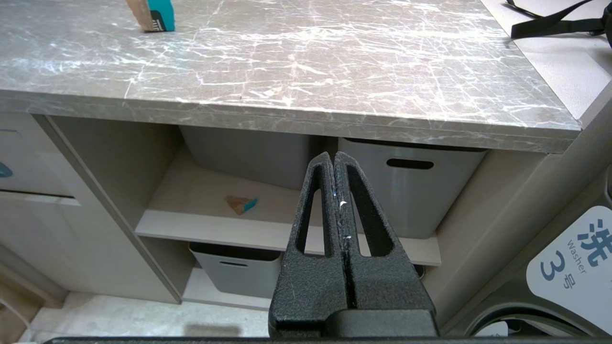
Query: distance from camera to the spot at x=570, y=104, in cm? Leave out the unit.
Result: 37.0
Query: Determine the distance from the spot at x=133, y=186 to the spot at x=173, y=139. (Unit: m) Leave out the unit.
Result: 0.213
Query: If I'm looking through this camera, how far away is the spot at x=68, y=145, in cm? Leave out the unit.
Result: 52.4
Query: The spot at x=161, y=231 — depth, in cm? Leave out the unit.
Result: 73.3
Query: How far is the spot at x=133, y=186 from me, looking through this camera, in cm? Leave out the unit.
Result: 70.7
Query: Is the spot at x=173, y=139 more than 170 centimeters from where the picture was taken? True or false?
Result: False.
